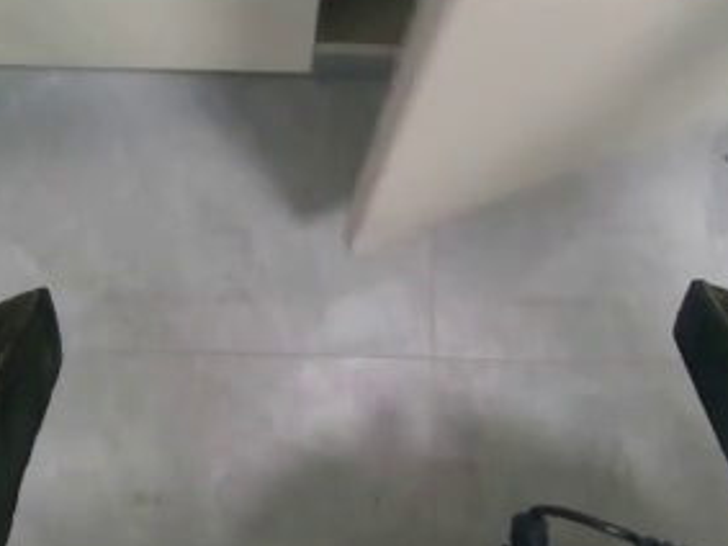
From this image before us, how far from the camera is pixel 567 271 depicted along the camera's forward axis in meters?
0.823

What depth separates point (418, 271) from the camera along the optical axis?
80.6 centimetres

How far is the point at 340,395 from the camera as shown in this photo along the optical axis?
2.535ft

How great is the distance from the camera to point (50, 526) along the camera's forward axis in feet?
2.337

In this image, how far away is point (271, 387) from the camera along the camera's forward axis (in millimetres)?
767

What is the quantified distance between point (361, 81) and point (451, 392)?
313 mm

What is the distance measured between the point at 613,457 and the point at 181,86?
54.0cm

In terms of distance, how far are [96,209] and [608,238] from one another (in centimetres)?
49.0

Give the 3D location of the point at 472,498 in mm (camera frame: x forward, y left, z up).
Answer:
(765, -97, -207)

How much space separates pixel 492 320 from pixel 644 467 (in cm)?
19.7

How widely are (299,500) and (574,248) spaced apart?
0.356 meters

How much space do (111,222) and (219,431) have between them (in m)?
0.220

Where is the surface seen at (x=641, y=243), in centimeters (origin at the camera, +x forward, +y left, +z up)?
(83.8, -26.6, 2.7)

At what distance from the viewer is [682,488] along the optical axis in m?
0.790

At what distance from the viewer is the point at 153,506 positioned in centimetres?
72.9

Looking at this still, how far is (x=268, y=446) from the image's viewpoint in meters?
0.754

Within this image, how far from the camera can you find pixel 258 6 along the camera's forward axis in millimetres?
615

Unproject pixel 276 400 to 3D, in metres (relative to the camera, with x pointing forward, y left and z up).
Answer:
(0.765, 0.083, -0.118)
